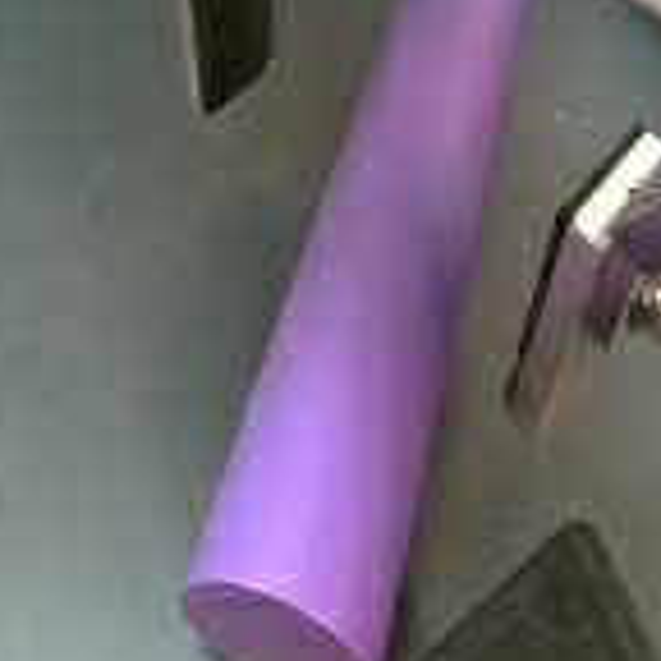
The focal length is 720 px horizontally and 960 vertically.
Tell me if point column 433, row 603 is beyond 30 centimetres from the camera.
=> No
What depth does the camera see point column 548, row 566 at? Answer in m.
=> 0.100 metres
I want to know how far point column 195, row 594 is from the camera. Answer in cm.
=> 10.6 centimetres
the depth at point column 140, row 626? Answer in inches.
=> 5.0 inches
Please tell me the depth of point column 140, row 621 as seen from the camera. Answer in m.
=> 0.127 metres
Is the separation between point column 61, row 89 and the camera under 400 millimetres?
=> Yes
